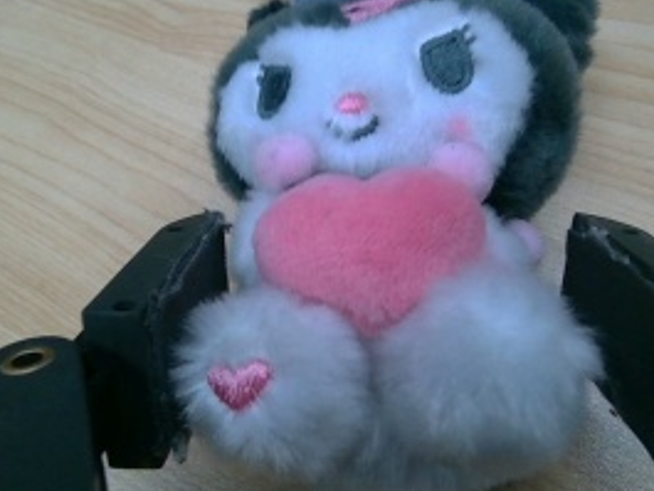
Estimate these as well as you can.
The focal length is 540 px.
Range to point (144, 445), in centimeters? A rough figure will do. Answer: about 7 centimeters
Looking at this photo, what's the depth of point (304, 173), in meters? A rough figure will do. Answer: about 0.08 meters
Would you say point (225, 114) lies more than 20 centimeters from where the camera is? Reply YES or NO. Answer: NO
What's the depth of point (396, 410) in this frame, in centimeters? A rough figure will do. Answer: about 6 centimeters
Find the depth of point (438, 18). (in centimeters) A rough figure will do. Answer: about 9 centimeters
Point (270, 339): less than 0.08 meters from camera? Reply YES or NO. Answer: YES
